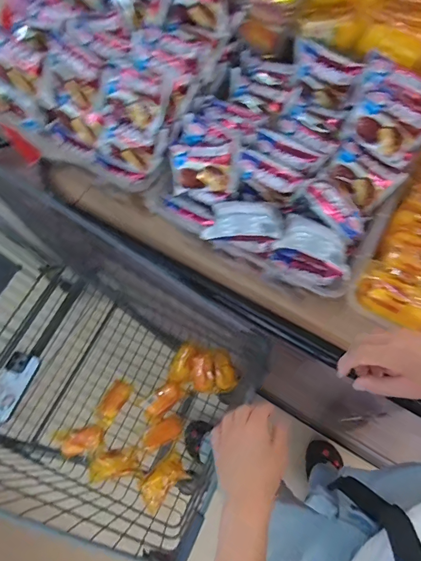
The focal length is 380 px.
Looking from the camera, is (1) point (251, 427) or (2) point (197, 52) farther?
(2) point (197, 52)

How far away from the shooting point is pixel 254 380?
1.179 metres

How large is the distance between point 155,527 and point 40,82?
0.762 metres

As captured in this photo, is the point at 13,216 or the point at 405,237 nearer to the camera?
the point at 405,237

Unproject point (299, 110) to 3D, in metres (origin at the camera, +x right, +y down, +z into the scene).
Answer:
(0.132, -0.253, 0.557)

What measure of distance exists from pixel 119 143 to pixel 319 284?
1.118 ft

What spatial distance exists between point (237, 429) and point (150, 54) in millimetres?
484

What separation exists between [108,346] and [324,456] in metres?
0.724

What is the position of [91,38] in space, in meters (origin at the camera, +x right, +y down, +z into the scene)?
(-0.159, -0.324, 0.502)

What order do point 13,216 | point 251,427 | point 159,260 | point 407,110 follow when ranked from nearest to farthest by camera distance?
1. point 251,427
2. point 407,110
3. point 159,260
4. point 13,216

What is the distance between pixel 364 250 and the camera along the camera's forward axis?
20.18 inches

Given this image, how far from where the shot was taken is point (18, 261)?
813 millimetres

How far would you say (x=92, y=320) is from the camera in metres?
0.908

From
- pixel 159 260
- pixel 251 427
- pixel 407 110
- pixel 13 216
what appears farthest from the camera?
pixel 13 216

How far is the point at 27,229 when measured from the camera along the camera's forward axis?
0.809 metres

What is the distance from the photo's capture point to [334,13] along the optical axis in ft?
1.660

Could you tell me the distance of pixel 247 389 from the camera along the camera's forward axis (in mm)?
1192

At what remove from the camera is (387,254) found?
49.4cm

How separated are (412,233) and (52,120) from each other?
554 millimetres

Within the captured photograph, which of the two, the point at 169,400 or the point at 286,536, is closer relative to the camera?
the point at 286,536

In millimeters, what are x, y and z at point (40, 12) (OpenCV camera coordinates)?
(-249, -393, 551)

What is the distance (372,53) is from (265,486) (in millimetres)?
539

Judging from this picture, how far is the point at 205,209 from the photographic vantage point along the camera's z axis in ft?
1.778
